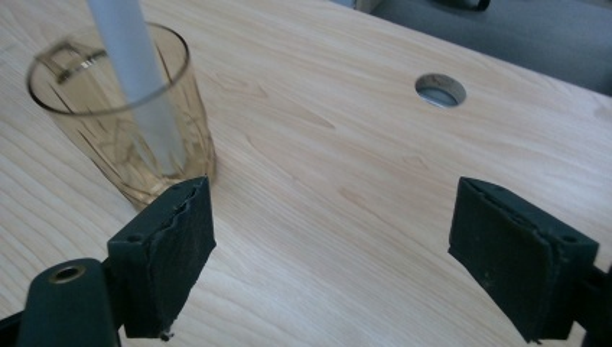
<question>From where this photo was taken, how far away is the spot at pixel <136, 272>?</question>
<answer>Around 63 mm</answer>
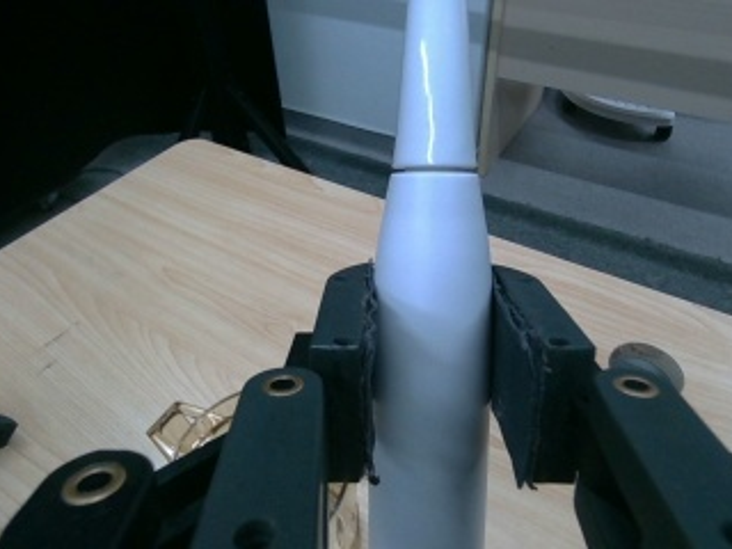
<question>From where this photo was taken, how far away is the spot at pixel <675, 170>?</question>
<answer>Around 1536 mm</answer>
